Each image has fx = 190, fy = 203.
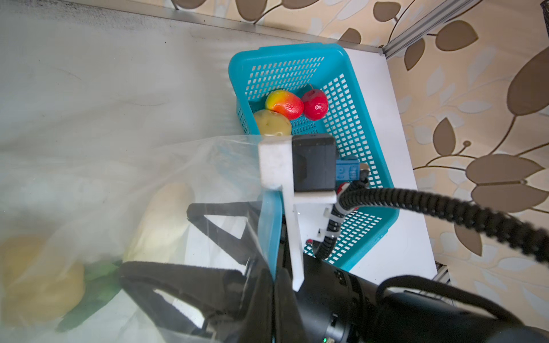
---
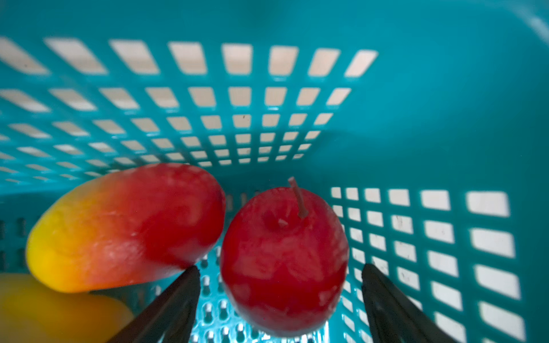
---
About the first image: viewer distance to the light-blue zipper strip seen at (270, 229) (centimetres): 10.1
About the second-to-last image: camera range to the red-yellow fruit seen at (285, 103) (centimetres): 36.9
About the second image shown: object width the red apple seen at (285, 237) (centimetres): 5.7
